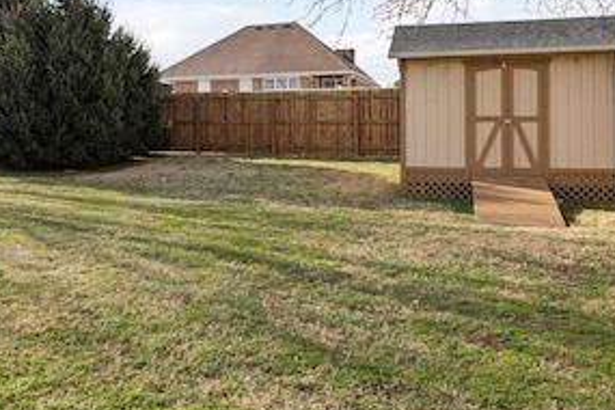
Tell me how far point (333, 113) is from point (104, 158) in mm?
5495

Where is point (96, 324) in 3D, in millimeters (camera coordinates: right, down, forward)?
(-1304, 720, 4060)

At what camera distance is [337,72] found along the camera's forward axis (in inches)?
1031

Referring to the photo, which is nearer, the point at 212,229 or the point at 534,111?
the point at 212,229

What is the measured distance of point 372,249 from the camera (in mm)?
6320

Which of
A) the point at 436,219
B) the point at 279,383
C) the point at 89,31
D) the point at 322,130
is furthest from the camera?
the point at 322,130

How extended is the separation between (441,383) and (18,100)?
11.8 meters

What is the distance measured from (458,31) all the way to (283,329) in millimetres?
7481

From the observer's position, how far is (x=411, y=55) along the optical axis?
969 cm

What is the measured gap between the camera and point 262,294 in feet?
15.8

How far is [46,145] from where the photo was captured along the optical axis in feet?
43.1

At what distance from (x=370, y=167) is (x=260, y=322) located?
31.6 ft

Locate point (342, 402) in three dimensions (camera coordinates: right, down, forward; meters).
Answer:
(0.15, 0.89, 3.18)

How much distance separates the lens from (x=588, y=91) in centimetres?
967

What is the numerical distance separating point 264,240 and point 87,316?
2.60m

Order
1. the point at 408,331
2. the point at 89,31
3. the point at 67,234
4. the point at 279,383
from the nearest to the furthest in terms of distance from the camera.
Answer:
the point at 279,383, the point at 408,331, the point at 67,234, the point at 89,31

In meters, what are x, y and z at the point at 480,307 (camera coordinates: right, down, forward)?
(1.13, 0.66, 4.61)

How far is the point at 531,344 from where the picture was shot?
13.0ft

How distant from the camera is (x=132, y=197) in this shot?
30.8ft

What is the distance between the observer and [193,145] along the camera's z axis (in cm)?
1674

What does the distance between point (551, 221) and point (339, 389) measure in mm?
5250

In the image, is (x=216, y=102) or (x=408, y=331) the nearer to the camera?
(x=408, y=331)

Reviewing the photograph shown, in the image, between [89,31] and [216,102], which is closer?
[89,31]
